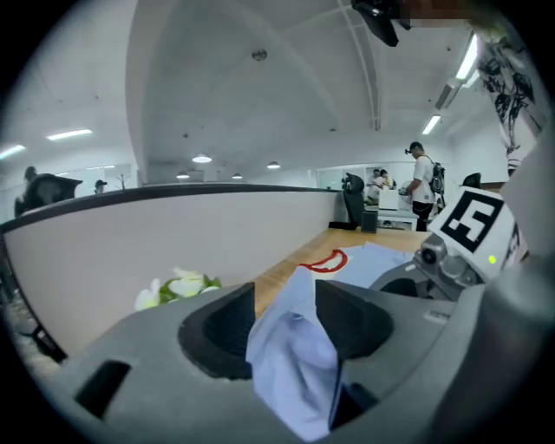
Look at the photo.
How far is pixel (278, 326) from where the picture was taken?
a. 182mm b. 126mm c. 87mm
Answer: a. 182mm
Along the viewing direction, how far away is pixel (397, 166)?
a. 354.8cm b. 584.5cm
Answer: a. 354.8cm
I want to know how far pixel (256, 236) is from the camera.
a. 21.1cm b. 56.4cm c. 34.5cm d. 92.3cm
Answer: c. 34.5cm
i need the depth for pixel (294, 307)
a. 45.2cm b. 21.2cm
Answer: b. 21.2cm
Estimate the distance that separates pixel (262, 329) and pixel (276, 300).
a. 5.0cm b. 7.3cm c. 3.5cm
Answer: b. 7.3cm
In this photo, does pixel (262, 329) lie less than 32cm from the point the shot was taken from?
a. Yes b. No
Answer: a. Yes
